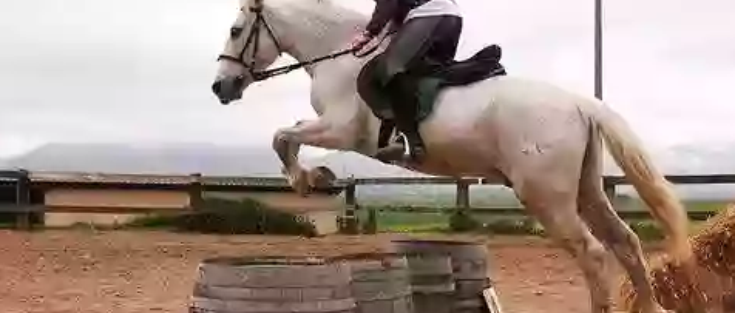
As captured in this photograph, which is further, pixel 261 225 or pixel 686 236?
pixel 261 225

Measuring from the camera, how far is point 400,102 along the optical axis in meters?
4.94

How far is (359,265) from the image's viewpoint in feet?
15.1

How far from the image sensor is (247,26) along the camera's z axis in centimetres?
559

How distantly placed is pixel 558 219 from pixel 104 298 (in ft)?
12.0

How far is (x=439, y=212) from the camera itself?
17061mm

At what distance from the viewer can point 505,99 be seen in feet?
16.0

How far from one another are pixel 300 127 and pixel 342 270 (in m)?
1.16

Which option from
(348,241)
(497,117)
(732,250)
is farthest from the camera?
(348,241)

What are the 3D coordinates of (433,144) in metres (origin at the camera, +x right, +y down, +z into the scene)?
(0.33, -0.06, 4.97)

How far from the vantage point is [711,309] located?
21.1 ft

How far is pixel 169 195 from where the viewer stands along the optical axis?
62.4 feet

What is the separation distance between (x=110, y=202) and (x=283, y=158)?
1458 cm

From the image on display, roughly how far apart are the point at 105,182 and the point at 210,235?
12.2ft

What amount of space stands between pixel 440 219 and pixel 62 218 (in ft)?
22.0

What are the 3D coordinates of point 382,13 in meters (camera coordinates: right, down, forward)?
(0.07, -0.72, 5.00)

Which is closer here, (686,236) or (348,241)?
(686,236)

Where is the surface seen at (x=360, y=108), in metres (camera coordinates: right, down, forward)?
(-0.04, -0.25, 5.15)

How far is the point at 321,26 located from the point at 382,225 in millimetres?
13096

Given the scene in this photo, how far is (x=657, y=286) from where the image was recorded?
6.49m

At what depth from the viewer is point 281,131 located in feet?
17.1

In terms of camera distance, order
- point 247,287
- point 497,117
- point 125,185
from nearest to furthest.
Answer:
point 247,287
point 497,117
point 125,185
